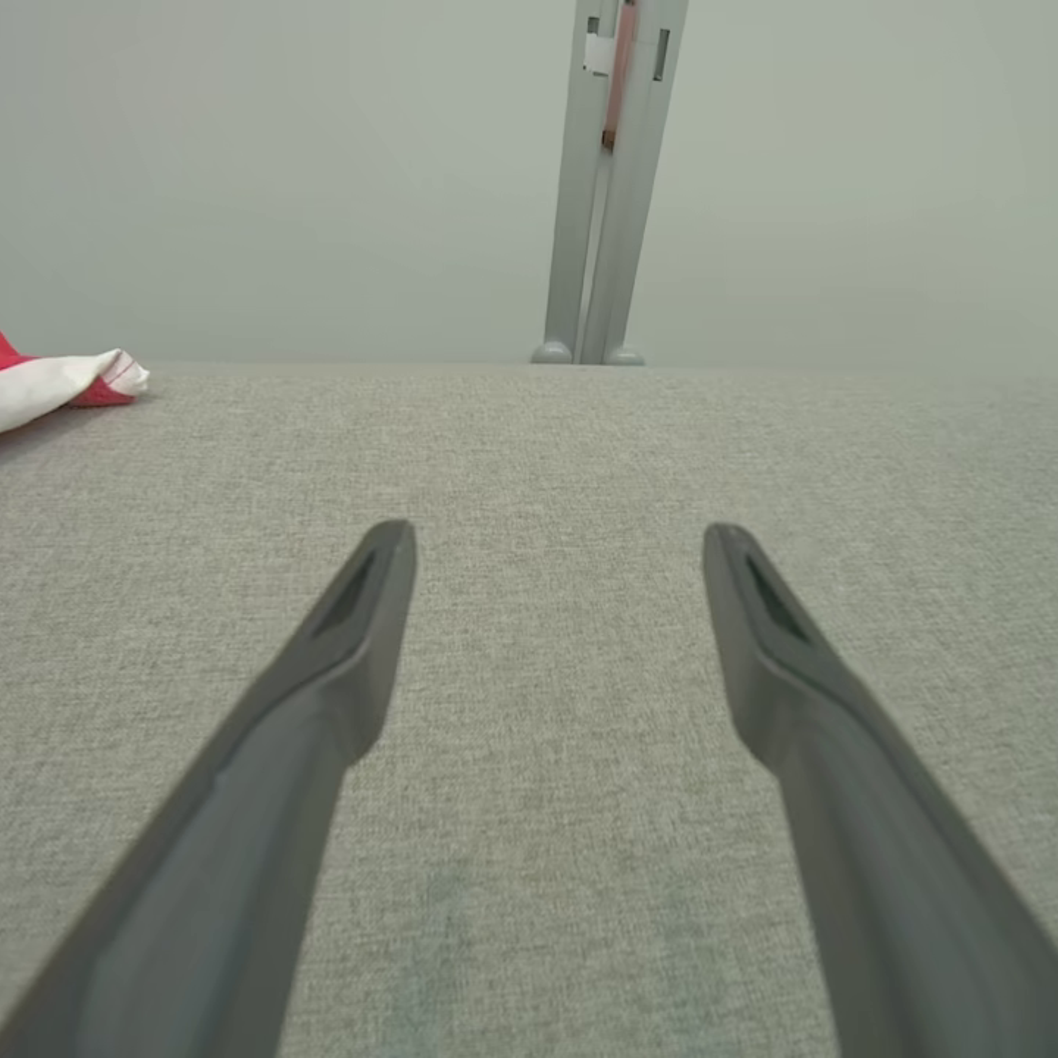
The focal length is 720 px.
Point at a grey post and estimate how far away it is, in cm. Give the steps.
Position in the image: (626, 178)
Edges: (560, 175), (651, 186)
Size in the image = sqrt((651 - 560)**2 + (186 - 175)**2) = 92 px
Physical size ~ 7.7 cm
Distance = focal length * physical size / size in the image = 720 * 7.7 / 92 = 60.3 cm
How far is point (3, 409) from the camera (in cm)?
24.8
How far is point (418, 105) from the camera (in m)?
0.543
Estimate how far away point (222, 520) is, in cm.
23.5
